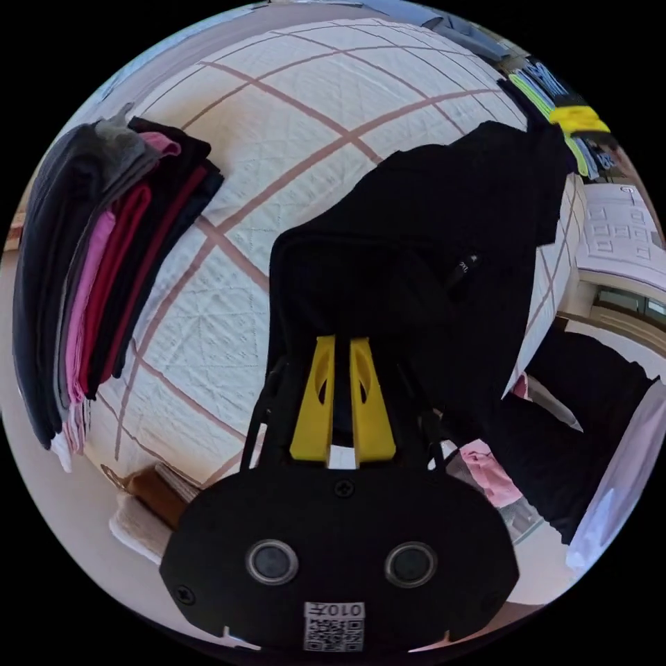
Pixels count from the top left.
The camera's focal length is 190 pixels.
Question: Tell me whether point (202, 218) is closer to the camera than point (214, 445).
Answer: yes

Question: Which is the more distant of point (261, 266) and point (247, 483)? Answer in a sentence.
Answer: Of point (261, 266) and point (247, 483), the one sitting further away is point (261, 266).

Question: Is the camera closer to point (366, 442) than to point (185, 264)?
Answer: yes

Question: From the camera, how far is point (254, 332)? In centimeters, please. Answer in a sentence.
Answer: The camera sees point (254, 332) at a depth of 17.5 cm.

